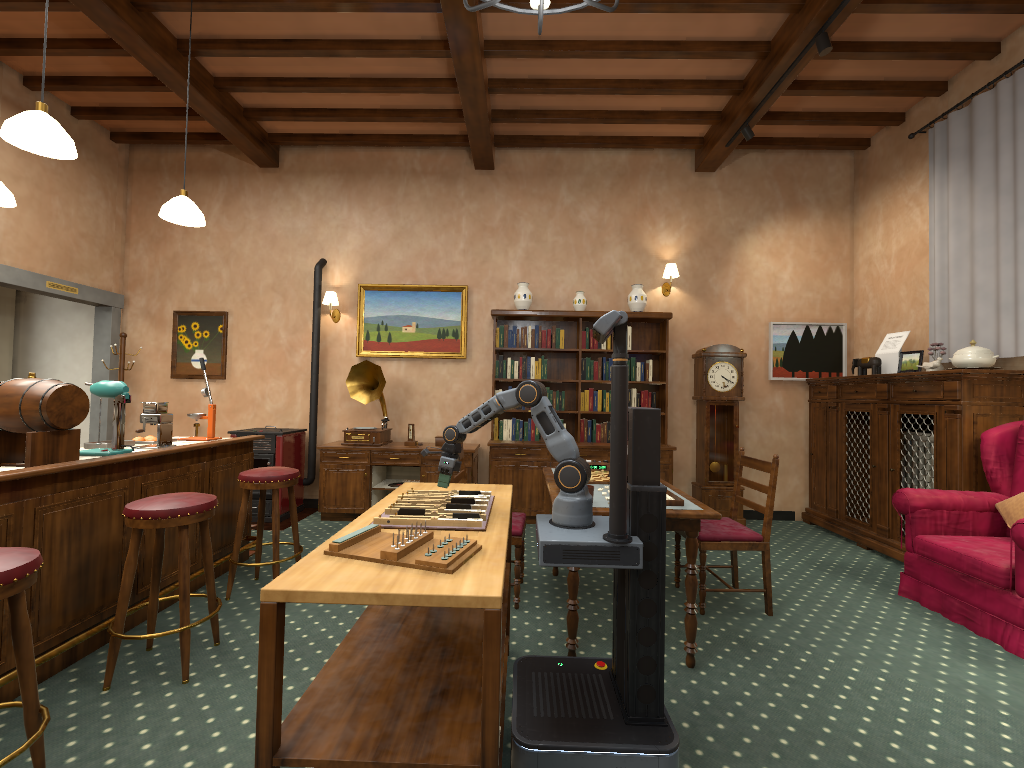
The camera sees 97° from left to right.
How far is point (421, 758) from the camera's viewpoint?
1002mm

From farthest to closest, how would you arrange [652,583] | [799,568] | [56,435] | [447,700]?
1. [799,568]
2. [56,435]
3. [652,583]
4. [447,700]

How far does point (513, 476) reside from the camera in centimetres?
440.0

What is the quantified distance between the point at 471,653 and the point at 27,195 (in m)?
5.563

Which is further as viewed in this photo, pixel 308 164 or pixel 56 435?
pixel 308 164

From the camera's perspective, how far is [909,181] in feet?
13.649

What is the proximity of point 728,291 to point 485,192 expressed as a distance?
9.371 feet

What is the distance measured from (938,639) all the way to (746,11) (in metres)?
4.023

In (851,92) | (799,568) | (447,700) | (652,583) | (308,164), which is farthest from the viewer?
(308,164)

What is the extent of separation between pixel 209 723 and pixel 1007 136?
5.846 m

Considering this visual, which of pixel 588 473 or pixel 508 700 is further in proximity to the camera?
pixel 508 700

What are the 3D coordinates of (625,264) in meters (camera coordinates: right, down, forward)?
(1.235, -1.300, 4.895)

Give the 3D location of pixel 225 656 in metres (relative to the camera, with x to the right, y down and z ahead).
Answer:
(-1.357, 1.291, 2.131)

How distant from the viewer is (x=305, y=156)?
5003mm

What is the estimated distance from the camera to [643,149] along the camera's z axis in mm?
4925

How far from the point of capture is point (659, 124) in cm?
449.1

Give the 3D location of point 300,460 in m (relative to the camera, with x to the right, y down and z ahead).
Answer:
(-2.210, 0.799, 4.702)

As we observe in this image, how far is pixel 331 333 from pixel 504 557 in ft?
14.186

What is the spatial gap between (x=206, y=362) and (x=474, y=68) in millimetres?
4058

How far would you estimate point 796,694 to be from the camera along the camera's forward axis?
6.368 ft

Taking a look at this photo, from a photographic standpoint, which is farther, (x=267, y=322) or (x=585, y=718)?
(x=267, y=322)

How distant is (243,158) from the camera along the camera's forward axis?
16.461 ft

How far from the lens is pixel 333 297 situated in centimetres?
475.3
